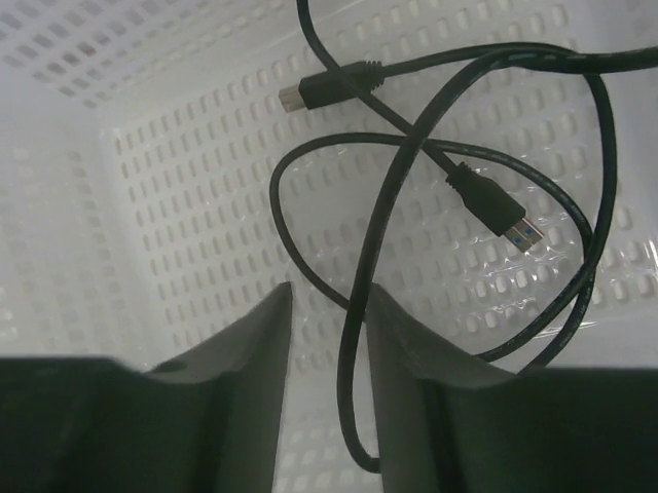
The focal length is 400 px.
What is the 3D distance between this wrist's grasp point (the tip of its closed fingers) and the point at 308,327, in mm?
76

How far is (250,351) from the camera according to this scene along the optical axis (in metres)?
0.086

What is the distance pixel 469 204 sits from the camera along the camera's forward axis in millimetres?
182

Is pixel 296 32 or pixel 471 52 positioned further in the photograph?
pixel 296 32

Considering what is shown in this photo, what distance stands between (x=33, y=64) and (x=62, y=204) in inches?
2.90

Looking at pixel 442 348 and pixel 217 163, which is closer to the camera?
pixel 442 348

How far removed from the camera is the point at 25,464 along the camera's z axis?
0.097 feet

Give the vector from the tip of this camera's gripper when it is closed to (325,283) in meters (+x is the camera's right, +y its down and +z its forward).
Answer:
(-0.001, -0.001, 0.064)

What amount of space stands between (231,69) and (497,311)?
0.192 meters

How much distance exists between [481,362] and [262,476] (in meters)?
0.058

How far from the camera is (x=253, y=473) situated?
0.085 meters

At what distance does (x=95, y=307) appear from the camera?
229 millimetres

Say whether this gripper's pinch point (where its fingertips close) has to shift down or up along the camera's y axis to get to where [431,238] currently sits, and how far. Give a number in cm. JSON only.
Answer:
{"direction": "up", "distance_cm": 2.4}

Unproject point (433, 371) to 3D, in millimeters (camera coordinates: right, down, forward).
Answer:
(19, 22, 75)

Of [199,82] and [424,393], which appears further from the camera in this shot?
[199,82]

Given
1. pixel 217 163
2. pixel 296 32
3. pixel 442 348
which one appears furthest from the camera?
pixel 217 163

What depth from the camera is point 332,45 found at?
20.8cm

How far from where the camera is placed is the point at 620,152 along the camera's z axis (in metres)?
0.173

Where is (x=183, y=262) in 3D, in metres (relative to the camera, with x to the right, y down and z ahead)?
(-0.089, 0.006, 0.243)

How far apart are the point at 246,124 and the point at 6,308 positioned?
15.2 cm

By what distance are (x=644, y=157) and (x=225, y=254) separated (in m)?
0.210

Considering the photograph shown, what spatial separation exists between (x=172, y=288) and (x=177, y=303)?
1.0cm

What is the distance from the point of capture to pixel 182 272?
24.4 cm

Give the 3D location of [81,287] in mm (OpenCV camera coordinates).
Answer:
(-142, 20, 227)

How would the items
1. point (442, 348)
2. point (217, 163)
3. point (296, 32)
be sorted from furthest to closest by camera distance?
point (217, 163) > point (296, 32) > point (442, 348)

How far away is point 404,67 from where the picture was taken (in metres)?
0.195

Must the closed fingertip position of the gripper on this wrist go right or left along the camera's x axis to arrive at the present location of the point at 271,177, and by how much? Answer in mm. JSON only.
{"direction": "left", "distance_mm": 31}
